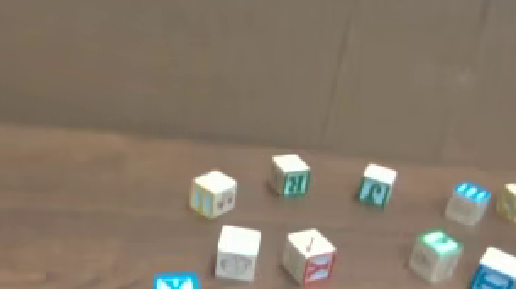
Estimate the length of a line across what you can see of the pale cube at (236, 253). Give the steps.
Real span ≈ 3.9 cm
Edge pixels: (233, 278), (241, 228)
Span in pixels = √((241 − 233)² + (278 − 228)²) = 51 px
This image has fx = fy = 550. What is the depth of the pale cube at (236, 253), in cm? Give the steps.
Distance = focal length × real span ÷ span in pixels = 550 × 3.9 ÷ 51 = 42.1 cm
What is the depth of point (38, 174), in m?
0.53
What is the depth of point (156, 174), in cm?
55.7
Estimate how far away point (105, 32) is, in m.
0.58
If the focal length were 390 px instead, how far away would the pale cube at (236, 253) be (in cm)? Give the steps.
Distance = focal length × real span ÷ span in pixels = 390 × 3.9 ÷ 51 = 29.8 cm
